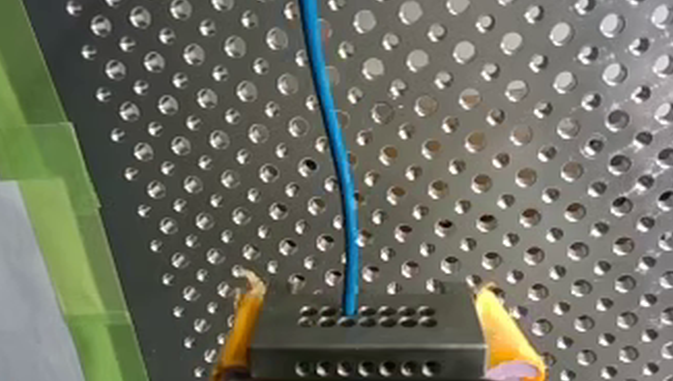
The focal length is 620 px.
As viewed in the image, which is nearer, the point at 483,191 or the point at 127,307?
the point at 483,191

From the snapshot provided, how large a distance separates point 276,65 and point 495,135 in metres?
0.104

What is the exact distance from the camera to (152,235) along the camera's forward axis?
32.8cm

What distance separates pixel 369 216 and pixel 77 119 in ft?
0.493

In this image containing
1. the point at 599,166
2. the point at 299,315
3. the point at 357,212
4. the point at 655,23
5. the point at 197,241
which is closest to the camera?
the point at 299,315

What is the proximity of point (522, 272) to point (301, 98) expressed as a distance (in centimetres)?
13.5

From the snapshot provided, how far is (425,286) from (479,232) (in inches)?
1.58

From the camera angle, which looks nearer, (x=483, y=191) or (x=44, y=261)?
(x=483, y=191)

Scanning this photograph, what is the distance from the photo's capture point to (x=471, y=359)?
10.2cm

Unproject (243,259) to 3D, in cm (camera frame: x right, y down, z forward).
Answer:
(-4.8, 3.6, 32.4)

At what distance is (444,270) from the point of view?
0.308m

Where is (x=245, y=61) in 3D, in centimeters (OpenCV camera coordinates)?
(-4.1, -5.8, 28.9)

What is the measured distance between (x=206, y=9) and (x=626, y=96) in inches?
7.33

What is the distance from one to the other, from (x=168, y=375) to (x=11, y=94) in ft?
0.562

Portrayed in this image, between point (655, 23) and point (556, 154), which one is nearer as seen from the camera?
point (655, 23)

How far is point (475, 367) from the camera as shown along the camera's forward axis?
0.102 meters

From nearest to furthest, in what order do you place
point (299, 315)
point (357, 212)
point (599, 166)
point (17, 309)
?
point (299, 315) → point (599, 166) → point (357, 212) → point (17, 309)

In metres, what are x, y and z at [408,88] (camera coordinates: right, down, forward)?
(0.032, -0.046, 0.280)

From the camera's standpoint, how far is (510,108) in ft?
0.904

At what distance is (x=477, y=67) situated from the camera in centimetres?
27.2

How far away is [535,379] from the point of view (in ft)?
0.395

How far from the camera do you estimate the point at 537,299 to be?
1.000 ft

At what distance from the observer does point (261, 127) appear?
300mm
